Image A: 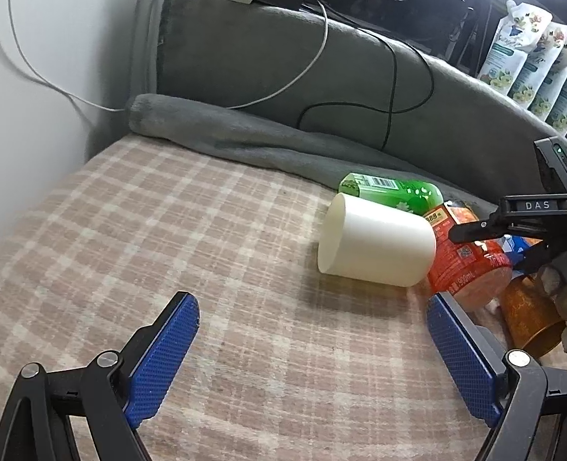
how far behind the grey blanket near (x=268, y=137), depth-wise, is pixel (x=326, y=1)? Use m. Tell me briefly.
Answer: Something like 0.514 metres.
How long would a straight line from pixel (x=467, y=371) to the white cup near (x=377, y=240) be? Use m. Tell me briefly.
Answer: About 0.176 metres apart.
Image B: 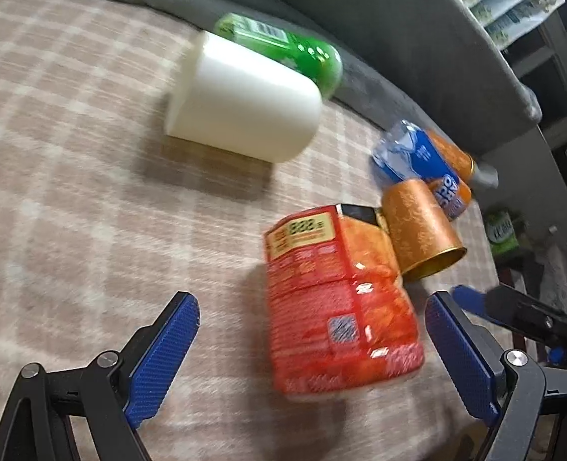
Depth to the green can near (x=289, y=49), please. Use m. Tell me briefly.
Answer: Estimated at 0.227 metres.
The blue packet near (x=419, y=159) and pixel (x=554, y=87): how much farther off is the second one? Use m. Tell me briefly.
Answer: 0.748 metres, approximately.
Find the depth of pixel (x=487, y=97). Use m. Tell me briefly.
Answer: 0.369 metres, roughly.
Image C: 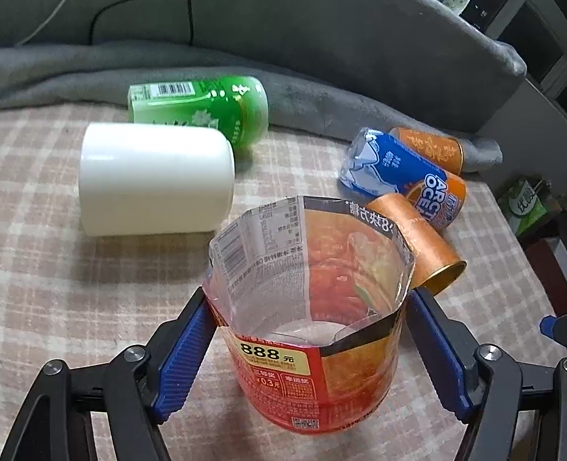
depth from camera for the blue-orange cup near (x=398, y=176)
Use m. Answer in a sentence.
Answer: It's 0.264 metres away.
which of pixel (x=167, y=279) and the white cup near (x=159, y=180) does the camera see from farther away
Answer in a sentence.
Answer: Pixel (x=167, y=279) sits farther back.
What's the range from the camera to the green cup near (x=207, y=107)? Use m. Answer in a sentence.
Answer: The depth is 0.222 metres.
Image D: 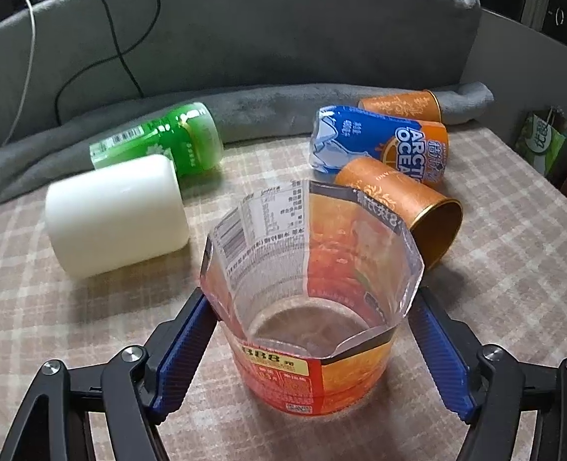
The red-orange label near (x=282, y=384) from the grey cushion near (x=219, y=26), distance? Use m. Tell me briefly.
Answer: Looks like 0.325 metres.
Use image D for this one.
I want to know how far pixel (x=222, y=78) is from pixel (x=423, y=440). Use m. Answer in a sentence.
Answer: My estimate is 0.376 metres.
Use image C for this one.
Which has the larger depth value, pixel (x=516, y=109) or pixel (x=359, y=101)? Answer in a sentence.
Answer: Pixel (x=516, y=109) lies farther out.
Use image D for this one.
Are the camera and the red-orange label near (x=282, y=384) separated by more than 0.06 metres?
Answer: yep
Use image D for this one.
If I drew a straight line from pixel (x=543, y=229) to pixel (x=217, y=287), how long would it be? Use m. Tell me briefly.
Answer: roughly 0.326 metres
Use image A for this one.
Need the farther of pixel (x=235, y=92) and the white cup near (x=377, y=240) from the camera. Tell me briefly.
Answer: pixel (x=235, y=92)
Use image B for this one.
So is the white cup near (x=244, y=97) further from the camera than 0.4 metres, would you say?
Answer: nope
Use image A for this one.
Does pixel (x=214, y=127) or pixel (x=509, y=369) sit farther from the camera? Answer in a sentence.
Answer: Pixel (x=214, y=127) is further.
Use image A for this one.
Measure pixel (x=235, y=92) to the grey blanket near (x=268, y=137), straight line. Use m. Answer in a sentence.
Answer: They're about 0.085 metres apart.
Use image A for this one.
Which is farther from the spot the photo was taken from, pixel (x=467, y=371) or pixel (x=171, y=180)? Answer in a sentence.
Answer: That would be pixel (x=171, y=180).
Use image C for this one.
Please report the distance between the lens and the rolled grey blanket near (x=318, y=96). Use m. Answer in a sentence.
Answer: I'd say 0.306 metres.
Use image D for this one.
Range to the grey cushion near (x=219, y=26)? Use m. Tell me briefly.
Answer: Looks like 0.271 metres.
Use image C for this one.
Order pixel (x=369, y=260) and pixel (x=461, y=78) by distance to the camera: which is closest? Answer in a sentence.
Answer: Pixel (x=369, y=260) is closer to the camera.
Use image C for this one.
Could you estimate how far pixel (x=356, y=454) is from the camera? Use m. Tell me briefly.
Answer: Looks like 0.163 metres.
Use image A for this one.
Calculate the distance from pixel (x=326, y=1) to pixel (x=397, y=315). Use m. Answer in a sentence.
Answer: The distance is about 1.093 metres.
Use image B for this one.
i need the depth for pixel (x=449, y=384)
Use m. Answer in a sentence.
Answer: I'd say 0.266 metres.
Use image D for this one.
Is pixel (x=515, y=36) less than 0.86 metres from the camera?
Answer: yep
